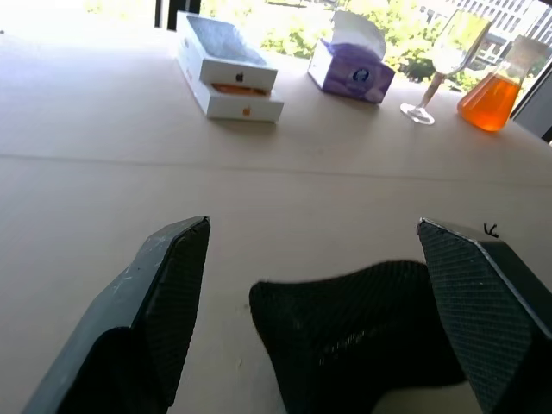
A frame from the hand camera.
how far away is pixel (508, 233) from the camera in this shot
About 34.8 centimeters.
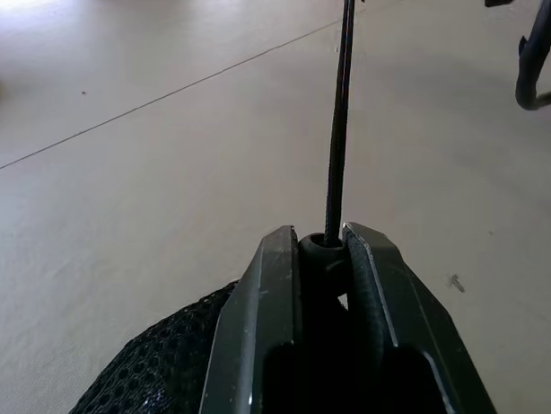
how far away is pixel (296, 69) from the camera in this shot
About 24.7 centimeters.
